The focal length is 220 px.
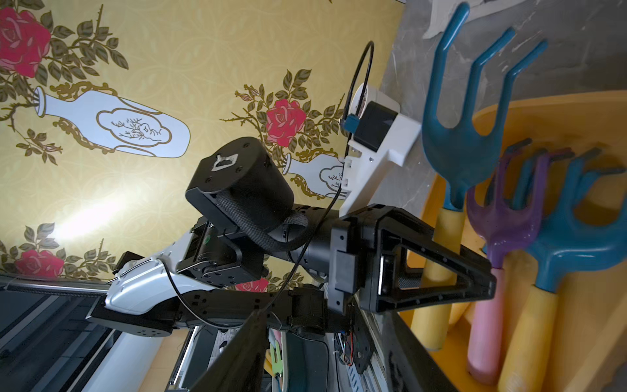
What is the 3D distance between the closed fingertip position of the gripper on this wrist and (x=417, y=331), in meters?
0.12

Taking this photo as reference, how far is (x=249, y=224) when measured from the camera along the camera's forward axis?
0.620 ft

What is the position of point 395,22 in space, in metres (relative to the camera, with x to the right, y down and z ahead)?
(0.217, -0.470, 0.634)

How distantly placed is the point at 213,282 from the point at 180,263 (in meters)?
0.04

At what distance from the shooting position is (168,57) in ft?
1.72

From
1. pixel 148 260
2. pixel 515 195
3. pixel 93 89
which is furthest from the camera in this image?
pixel 93 89

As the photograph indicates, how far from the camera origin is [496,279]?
14.4cm

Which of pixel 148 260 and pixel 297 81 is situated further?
pixel 297 81

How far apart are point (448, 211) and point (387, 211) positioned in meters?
0.04

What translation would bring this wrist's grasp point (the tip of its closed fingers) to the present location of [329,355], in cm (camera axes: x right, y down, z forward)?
(2.7, 34.7, 49.6)

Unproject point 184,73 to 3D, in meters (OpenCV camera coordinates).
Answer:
(-0.334, -0.285, 0.544)

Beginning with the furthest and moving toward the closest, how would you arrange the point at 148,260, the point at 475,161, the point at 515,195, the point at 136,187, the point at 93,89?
1. the point at 136,187
2. the point at 93,89
3. the point at 148,260
4. the point at 515,195
5. the point at 475,161

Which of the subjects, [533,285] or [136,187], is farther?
[136,187]

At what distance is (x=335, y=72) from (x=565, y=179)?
58.6cm

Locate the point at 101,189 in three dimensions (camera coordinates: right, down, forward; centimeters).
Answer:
(-56.5, -1.8, 56.8)

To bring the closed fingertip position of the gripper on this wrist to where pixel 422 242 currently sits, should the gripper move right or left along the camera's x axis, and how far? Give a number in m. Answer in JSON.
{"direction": "right", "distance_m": 0.071}

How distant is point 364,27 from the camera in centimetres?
62.2

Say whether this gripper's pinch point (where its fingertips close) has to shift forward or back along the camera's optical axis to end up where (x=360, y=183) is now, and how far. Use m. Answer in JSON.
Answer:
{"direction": "forward", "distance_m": 0.087}

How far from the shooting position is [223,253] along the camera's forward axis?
0.750ft

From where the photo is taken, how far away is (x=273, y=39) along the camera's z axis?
579mm

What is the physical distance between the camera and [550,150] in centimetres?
20.5

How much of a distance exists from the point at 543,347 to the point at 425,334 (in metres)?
0.10

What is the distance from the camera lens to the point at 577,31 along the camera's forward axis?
0.694ft

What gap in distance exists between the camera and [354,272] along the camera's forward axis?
0.514 ft

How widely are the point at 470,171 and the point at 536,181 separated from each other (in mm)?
82

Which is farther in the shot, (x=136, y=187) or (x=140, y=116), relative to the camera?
(x=136, y=187)

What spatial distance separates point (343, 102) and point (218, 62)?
349 mm
